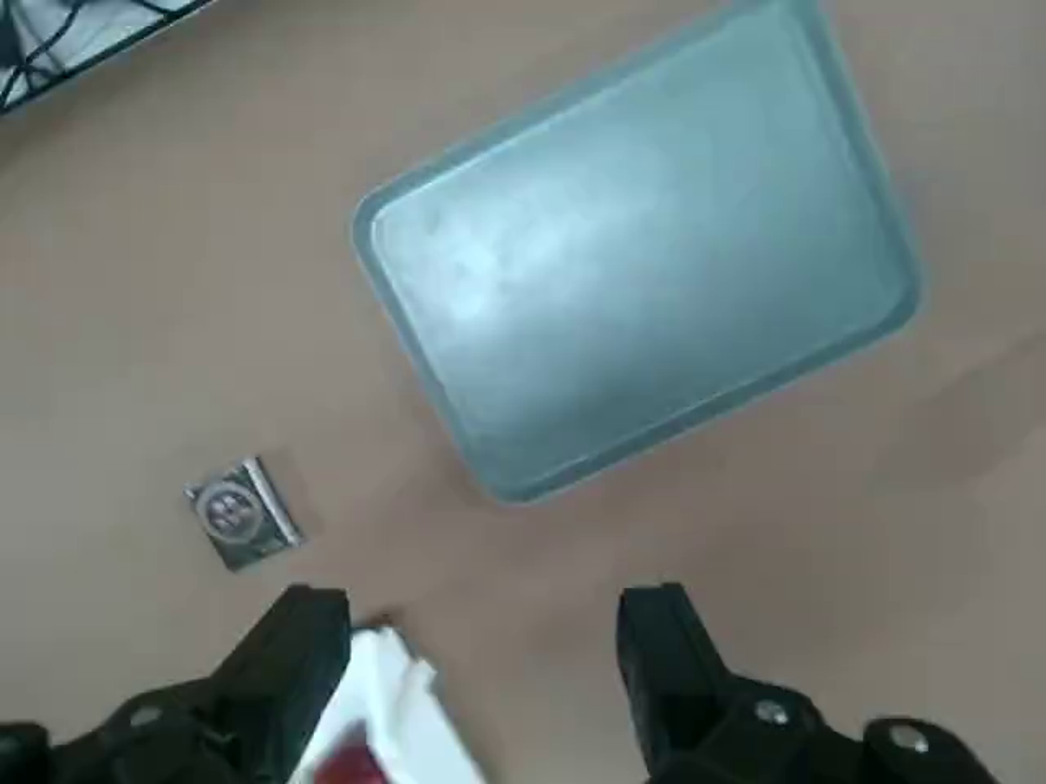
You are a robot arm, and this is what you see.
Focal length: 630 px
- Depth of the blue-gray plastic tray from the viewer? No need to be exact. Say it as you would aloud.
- forty-five centimetres
